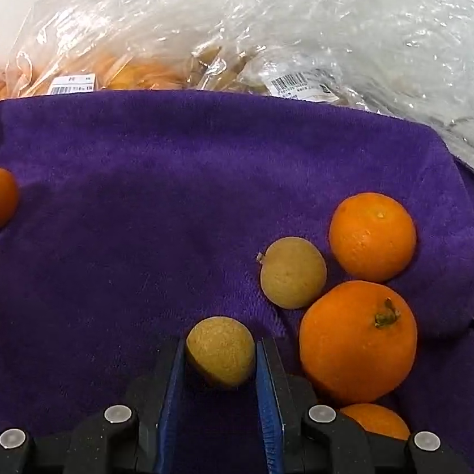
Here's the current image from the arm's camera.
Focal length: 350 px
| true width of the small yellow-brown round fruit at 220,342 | 2.2 cm |
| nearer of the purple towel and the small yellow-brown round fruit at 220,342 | the small yellow-brown round fruit |
